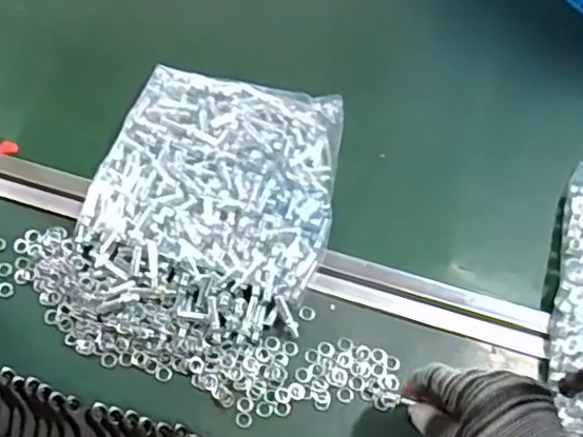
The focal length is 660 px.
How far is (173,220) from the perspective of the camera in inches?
21.23

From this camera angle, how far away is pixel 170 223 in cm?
53.9

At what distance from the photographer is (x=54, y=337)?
0.50m

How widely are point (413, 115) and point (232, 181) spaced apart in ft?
0.65

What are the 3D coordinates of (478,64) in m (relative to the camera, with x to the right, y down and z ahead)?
(0.180, -0.144, 0.693)

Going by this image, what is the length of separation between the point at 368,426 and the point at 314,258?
0.14 m

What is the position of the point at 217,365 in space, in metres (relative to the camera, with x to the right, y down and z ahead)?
(-0.059, 0.117, 0.500)

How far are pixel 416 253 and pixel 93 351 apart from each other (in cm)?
28.7

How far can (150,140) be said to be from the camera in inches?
22.95

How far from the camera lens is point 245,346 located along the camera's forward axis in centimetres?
50.9

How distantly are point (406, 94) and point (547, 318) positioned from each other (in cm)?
25.4

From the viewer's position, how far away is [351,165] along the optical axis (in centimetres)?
62.3

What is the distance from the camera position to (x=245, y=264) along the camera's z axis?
1.740 feet

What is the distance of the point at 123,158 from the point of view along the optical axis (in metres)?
0.58

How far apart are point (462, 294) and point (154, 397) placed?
269 millimetres

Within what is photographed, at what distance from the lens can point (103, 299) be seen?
0.51 meters

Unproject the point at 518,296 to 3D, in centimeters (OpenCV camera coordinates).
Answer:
(19.0, 7.0, 56.6)
